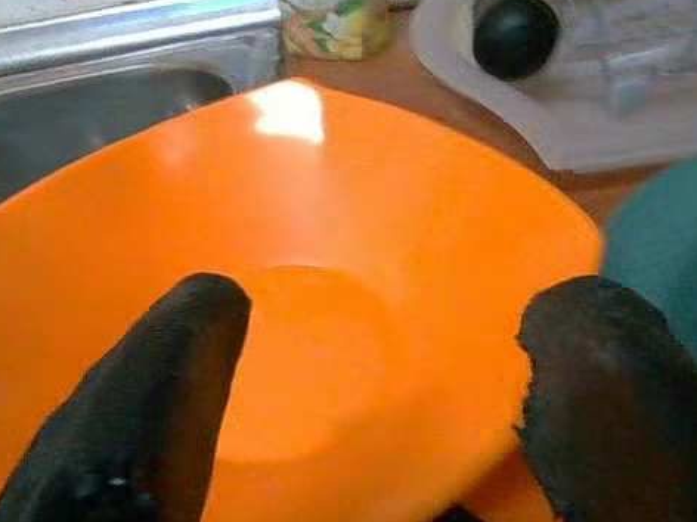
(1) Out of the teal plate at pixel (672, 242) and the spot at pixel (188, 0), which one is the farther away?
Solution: The spot at pixel (188, 0)
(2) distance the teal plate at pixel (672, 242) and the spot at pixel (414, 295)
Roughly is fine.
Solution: 95 millimeters
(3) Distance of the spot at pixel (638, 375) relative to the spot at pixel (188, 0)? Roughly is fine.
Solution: 548 millimeters
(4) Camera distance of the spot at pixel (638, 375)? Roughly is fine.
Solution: 72 millimeters
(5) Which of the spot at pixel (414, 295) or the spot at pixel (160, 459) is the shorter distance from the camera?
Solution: The spot at pixel (160, 459)
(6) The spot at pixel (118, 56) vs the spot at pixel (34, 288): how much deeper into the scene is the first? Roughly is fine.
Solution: 302 millimeters
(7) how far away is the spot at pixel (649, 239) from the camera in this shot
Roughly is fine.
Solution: 216 millimeters
